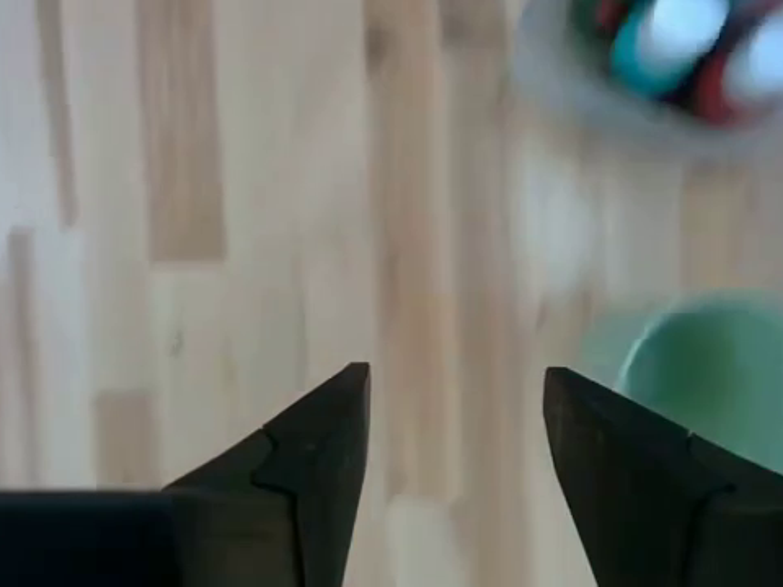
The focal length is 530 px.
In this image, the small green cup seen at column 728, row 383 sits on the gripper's right.
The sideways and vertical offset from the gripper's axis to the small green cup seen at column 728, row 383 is 121 mm right and 55 mm down.
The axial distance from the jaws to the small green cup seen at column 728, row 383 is 96 mm.
